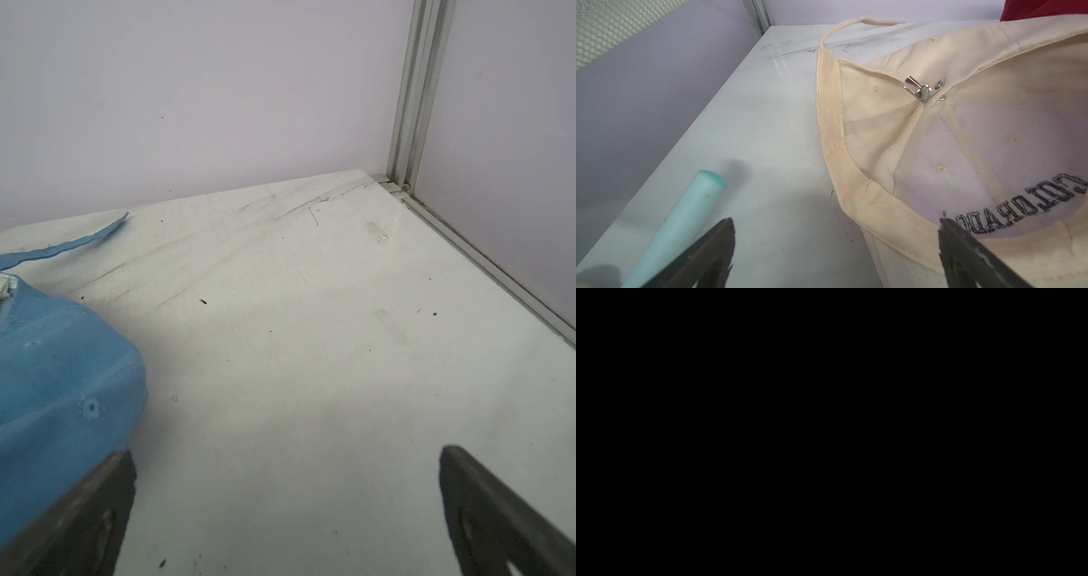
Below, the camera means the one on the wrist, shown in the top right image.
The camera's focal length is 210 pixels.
Question: For the fingertips to meet the strap seen at (864,22), what sideways, vertical and forward/back shift is required?
A) 1.9 in left, then 2.4 in down, then 14.1 in forward
B) 1.9 in right, then 2.4 in down, then 14.1 in forward
C) 1.9 in right, then 2.4 in up, then 14.1 in forward
D) 1.9 in left, then 2.4 in up, then 14.1 in forward
Answer: C

Question: Align with the teal handle seen at (678,220): left or right?
A) right
B) left
Answer: B

Question: How far into the scene is the teal handle seen at (678,220), counting from the camera?
A) 9.2 in
B) 5.8 in
C) 14.7 in
D) 3.6 in
Answer: B

